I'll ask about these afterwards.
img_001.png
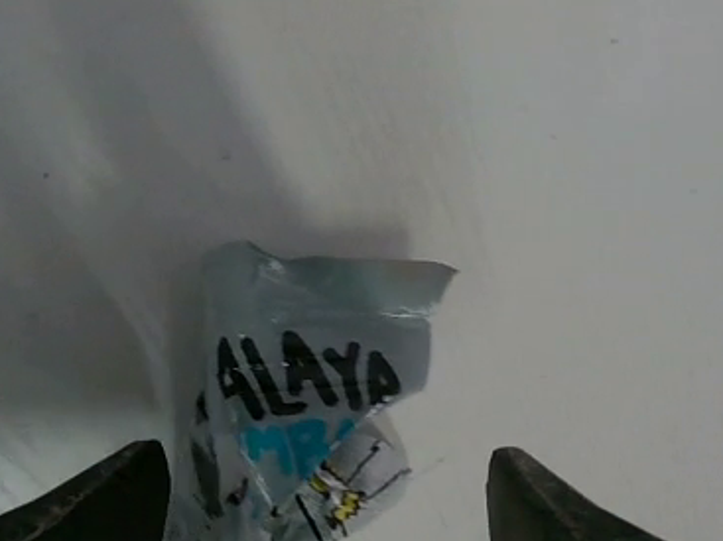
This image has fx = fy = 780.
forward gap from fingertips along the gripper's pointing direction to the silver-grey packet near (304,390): 0.5 inches
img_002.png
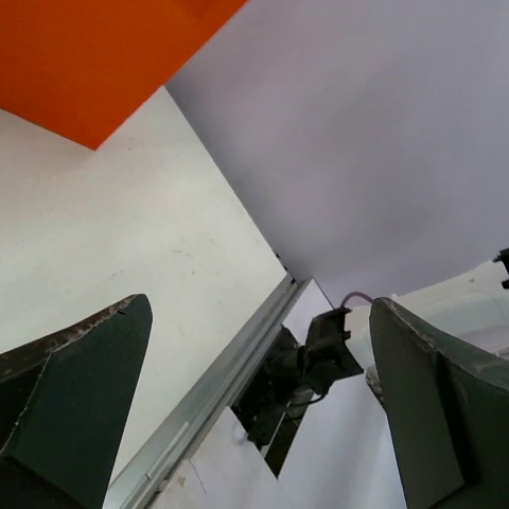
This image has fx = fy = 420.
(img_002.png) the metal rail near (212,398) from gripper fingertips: 15.4 inches
